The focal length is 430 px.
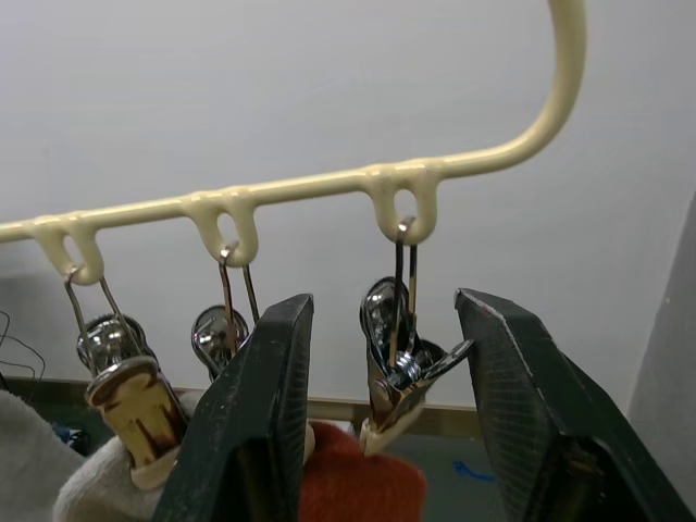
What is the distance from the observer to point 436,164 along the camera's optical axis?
0.10 meters

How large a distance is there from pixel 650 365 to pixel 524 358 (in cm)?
95.6

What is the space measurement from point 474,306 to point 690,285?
2.752 feet

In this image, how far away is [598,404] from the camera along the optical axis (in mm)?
63

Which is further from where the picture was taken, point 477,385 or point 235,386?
point 477,385

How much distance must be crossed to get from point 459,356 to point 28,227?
12.8cm

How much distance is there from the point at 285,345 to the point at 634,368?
1.02 m

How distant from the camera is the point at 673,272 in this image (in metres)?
0.75

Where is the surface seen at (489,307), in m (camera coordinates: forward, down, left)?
(0.087, 0.011, -0.030)

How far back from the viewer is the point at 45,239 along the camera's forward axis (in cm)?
12.4

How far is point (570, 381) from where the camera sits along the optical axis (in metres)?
0.07

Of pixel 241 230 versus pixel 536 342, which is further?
pixel 241 230

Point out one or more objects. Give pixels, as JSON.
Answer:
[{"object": "end clip", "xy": [396, 364]}]

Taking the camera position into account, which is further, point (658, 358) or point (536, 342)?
point (658, 358)

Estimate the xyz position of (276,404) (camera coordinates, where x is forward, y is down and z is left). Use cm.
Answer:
(6.4, 2.2, 1.1)

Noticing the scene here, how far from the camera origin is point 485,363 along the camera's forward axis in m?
0.09

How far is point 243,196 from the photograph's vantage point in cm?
11.5

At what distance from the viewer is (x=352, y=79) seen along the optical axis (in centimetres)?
72.2
